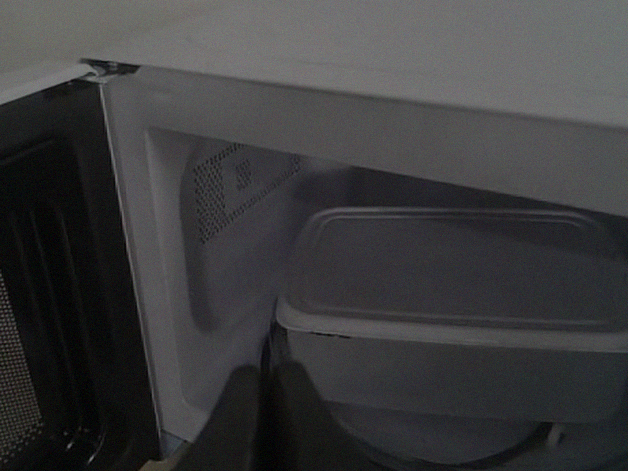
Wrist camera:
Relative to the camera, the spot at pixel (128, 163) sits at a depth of 307 mm.
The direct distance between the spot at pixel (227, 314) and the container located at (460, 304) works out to 150 mm.
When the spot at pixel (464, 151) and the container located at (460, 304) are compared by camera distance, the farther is the container located at (460, 304).
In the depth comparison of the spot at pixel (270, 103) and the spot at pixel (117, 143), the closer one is the spot at pixel (270, 103).
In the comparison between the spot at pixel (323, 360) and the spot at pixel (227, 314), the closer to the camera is the spot at pixel (323, 360).
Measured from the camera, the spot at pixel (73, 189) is 302 mm away.
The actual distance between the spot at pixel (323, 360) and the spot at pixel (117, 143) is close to 157 mm.
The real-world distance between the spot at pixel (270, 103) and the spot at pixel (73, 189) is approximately 106 mm.
